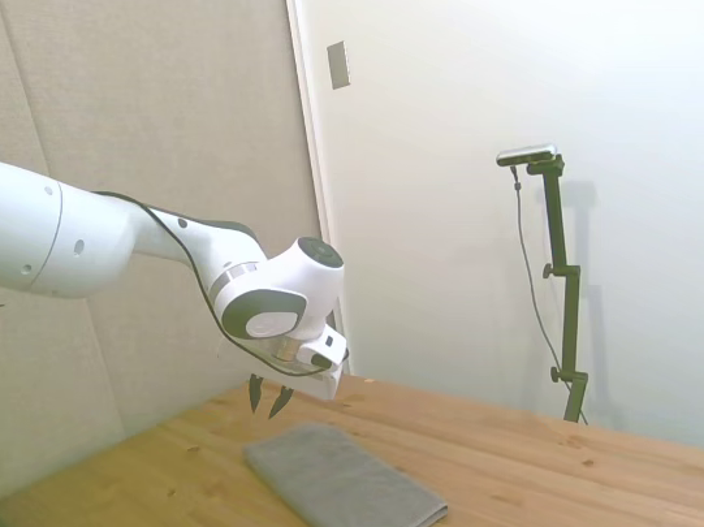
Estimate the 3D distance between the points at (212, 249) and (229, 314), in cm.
10.4
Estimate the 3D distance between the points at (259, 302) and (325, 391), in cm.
23.6
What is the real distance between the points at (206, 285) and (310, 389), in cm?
24.5
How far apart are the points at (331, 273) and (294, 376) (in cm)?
21.0
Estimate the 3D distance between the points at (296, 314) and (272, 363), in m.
0.160
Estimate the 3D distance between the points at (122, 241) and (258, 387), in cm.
39.6
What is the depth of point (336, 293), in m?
0.708
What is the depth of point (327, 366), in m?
0.759
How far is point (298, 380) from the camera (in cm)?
80.5
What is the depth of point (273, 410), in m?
0.863
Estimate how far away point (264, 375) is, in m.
0.812
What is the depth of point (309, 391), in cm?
81.4
